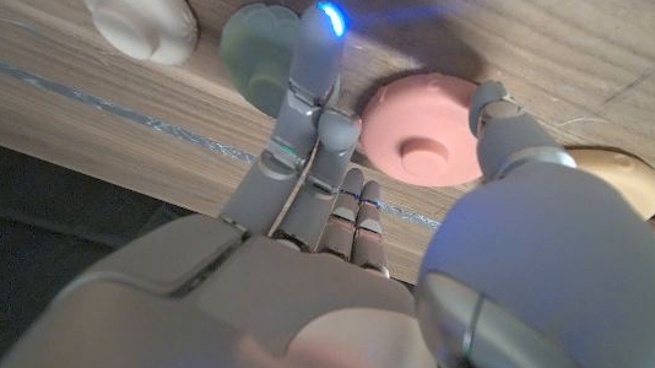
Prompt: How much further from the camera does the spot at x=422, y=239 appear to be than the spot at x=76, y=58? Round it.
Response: Something like 10 cm.

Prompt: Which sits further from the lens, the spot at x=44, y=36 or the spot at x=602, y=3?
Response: The spot at x=44, y=36 sits farther back.

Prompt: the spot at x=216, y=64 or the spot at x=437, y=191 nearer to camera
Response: The spot at x=216, y=64 is closer to the camera.

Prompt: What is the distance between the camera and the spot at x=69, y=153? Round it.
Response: It's about 40 cm away.

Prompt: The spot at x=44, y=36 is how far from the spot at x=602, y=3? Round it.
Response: 31 cm or so.

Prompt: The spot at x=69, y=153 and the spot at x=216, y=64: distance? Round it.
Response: Estimated: 36 cm.

